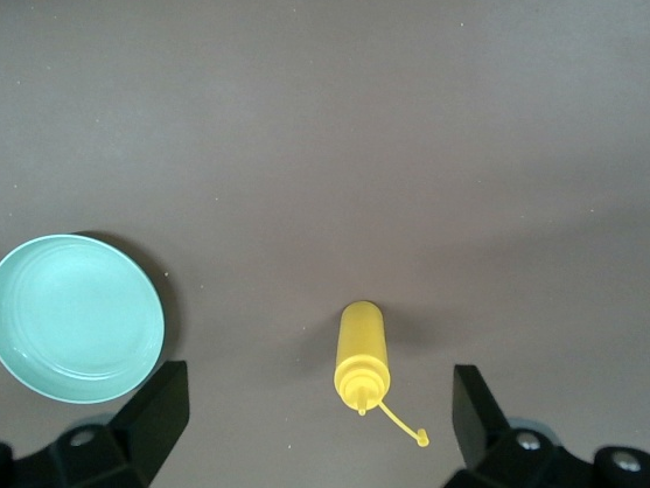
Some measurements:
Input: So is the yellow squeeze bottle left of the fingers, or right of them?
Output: Right
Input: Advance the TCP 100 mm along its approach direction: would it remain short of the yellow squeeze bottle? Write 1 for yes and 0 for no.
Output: 1
